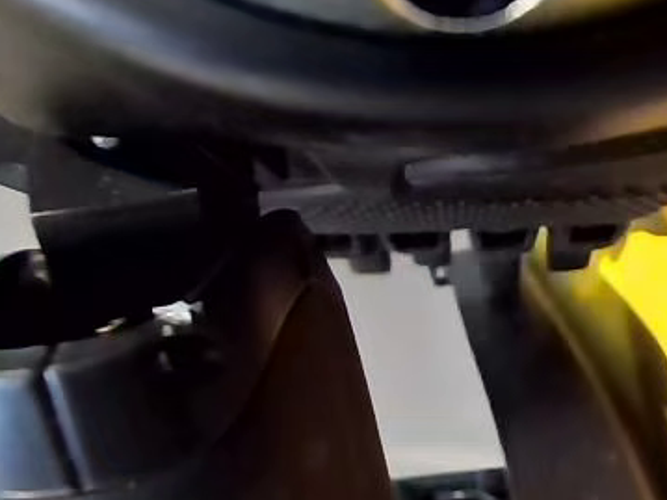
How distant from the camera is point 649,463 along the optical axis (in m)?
0.113

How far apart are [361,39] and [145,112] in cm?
2.6

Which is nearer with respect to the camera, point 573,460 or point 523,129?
point 523,129

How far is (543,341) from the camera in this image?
120 mm

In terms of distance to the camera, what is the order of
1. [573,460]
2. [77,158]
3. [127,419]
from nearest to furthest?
[127,419] < [77,158] < [573,460]

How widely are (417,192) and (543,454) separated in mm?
77

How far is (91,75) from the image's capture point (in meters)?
0.067

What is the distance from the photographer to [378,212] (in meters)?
0.078

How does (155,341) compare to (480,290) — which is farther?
(480,290)

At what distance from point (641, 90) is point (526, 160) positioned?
0.013 meters

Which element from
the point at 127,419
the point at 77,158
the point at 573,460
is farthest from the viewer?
the point at 573,460

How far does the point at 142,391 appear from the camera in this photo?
2.08 inches

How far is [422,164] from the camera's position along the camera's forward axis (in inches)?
2.60

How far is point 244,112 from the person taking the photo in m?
0.064

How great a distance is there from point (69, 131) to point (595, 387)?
10.7 centimetres

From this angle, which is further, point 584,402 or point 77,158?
point 584,402

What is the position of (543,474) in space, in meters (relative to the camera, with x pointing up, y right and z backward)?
(-0.050, 0.046, -0.115)

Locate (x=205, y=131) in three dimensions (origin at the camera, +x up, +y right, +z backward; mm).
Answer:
(13, -14, -69)

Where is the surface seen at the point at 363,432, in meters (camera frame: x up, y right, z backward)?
(-0.027, 0.004, -0.081)

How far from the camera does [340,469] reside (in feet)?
0.242

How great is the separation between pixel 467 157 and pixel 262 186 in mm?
27

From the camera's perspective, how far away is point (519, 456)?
11.8cm

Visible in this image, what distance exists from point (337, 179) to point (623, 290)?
0.098 m
